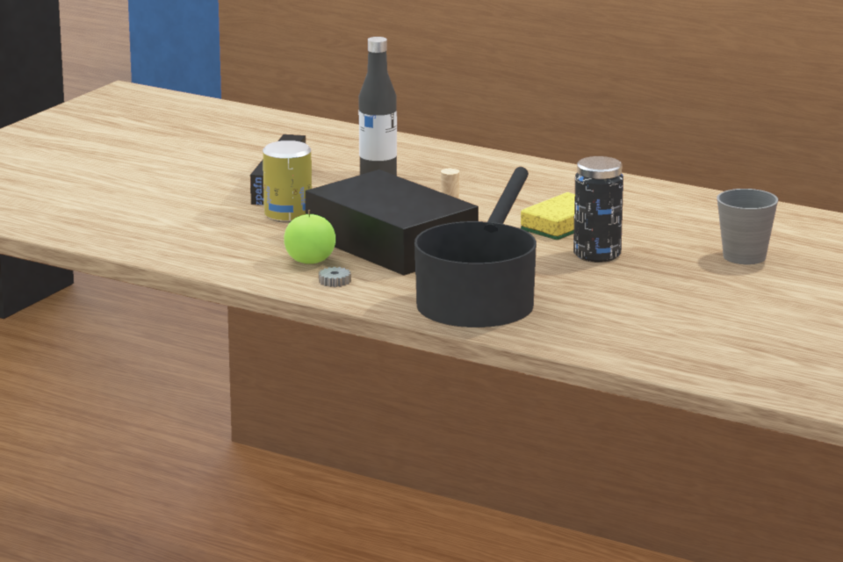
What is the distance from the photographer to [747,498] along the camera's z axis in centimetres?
462.1

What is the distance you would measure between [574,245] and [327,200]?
372 millimetres

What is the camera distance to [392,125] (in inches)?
160.23

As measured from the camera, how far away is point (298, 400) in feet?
16.700

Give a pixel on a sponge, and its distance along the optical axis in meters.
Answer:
(551,217), 3.858 meters

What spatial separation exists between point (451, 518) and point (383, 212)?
126.5cm

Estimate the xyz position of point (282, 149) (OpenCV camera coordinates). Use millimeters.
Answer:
(-212, -200, 3910)

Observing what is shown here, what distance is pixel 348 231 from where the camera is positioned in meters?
3.792

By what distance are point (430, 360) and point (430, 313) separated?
1.336 meters

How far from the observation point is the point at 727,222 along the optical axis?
3.742 metres

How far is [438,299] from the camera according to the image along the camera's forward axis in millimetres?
3538

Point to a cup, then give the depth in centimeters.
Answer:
(745, 224), 372.8 centimeters

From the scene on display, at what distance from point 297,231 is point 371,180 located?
20.8 centimetres

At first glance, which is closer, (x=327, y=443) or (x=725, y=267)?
(x=725, y=267)

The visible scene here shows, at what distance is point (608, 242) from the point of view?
12.319 ft

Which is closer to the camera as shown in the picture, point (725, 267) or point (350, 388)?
point (725, 267)

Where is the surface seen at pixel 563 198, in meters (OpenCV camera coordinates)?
(0.218, -0.127, 3.939)

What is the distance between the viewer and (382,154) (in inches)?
160.54

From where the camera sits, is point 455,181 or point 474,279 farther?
point 455,181
